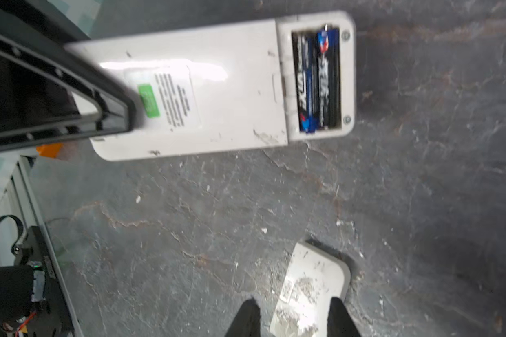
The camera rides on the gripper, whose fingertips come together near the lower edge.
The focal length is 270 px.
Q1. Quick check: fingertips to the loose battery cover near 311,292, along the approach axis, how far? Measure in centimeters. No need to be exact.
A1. 5 cm.

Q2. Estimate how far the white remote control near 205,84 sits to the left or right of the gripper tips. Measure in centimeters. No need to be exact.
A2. Left 4 cm.

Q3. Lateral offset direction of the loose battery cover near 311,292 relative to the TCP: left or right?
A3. Right.

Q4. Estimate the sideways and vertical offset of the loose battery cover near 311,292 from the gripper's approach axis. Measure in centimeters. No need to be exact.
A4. Right 1 cm, down 5 cm.

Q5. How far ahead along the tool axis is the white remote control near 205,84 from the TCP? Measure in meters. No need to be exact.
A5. 0.07 m.

